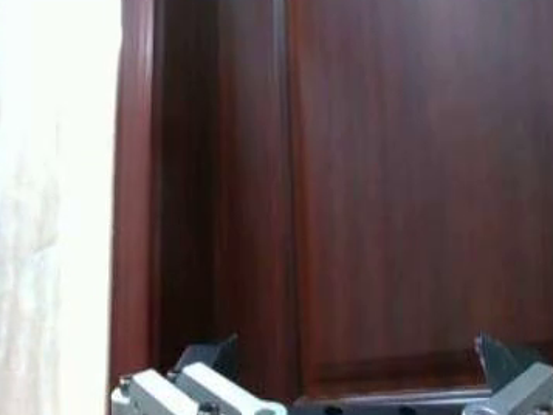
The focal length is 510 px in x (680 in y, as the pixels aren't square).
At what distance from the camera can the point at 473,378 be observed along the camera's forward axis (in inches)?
18.84

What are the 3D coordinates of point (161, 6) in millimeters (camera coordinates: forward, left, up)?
(700, 154, 206)

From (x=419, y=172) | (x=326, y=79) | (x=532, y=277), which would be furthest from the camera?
(x=326, y=79)

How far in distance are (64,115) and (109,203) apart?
7.33 inches

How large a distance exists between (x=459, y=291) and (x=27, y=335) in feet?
2.117

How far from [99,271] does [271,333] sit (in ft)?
0.826

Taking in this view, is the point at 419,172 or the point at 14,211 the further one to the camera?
the point at 14,211

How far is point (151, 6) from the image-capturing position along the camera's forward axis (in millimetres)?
691

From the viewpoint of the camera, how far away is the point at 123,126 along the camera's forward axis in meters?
0.682

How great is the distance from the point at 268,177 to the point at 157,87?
0.169 meters

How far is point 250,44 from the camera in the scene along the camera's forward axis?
730 millimetres

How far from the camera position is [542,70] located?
1.544 feet

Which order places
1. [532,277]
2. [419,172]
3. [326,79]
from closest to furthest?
[532,277]
[419,172]
[326,79]

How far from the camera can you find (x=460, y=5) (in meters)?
0.534

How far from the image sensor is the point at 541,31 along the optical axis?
18.73 inches

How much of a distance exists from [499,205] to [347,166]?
18.4 cm

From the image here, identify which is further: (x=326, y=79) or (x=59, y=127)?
(x=59, y=127)

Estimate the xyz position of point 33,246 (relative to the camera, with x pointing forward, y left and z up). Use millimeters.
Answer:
(841, 379, -45)

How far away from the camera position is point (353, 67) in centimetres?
61.4

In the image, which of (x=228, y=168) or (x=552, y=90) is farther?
(x=228, y=168)

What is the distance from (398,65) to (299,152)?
0.152 meters

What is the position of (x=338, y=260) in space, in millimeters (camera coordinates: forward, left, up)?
(594, -74, -46)

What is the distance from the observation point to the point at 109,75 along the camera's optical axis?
772mm
